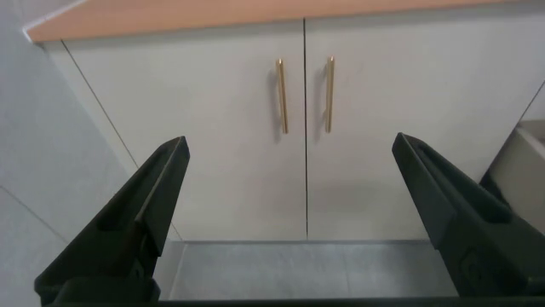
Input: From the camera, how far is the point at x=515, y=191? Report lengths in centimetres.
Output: 58.5 centimetres.
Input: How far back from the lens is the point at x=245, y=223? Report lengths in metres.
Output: 0.787 metres.
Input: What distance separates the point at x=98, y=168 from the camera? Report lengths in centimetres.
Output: 56.5 centimetres.
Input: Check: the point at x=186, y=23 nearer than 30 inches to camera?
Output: Yes.
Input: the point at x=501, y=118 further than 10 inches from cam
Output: Yes.
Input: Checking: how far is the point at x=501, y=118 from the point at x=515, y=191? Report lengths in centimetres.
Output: 18.6 centimetres.
